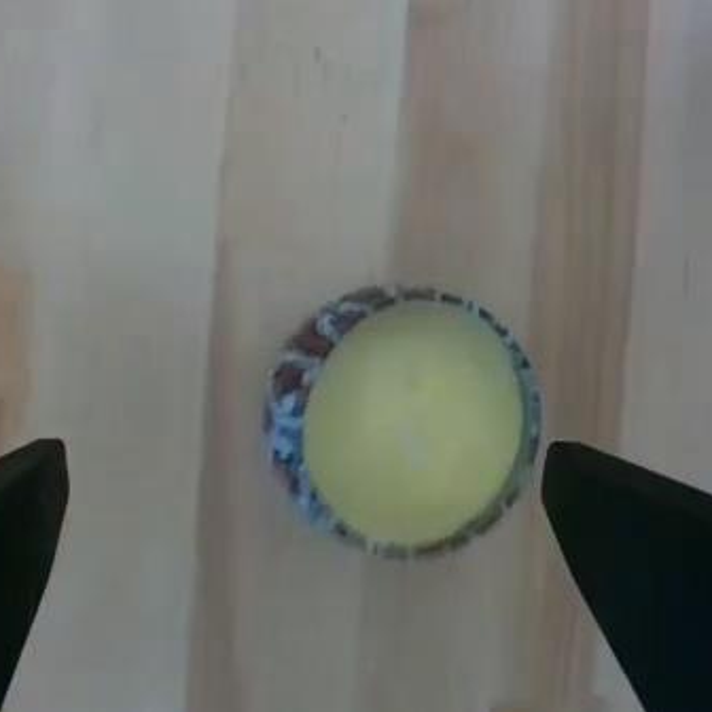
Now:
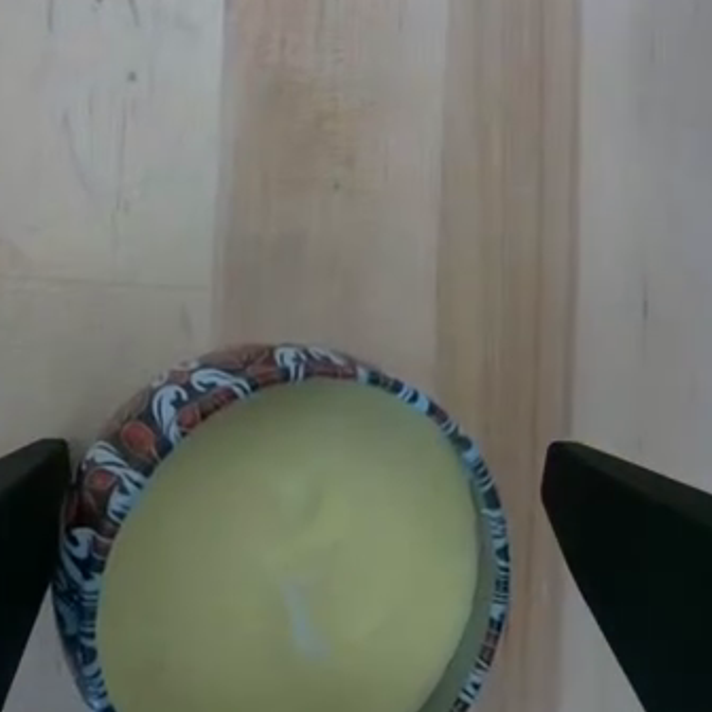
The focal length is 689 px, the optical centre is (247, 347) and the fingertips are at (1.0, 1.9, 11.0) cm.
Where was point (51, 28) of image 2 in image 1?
[297, 88]
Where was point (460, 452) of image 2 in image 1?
[517, 362]
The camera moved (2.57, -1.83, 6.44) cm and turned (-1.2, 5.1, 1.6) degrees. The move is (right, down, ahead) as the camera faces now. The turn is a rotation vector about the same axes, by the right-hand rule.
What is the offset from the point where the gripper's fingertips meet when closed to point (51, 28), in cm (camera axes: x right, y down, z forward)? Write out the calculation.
Match in image 1: (297, 88)
Lens distortion: small
Corrected for the turn = (297, 88) rotated by (1.2, -5.1, -1.6) degrees = (228, 71)
Shift in x = 228 - 51 = 177 px
Pixels from centre = 228 - 247 = -19 px
Depth = (focal length * move right - pixels from centre * move ahead) / shift = (689 * 2.57 - (-19) * 6.44) / 177 = (1770.73 - (-122.36)) / 177 = 1893.09 / 177 = 10.7 cm
Right of the camera = (x - centre x) * depth / focal length = (51 - 247) * 10.7 / 689 = -3.0 cm
Down from the camera = (y - centre y) * depth / focal length = (28 - 347) * 10.7 / 689 = -5.0 cm
From the fingertips = (right, down, depth) - fingertips = (-3.0, -5.0, 10.7) - (1.0, 1.9, 11.0) = (-4.0, -6.9, -0.3) cm
Would closing now pinch that exact spot? no
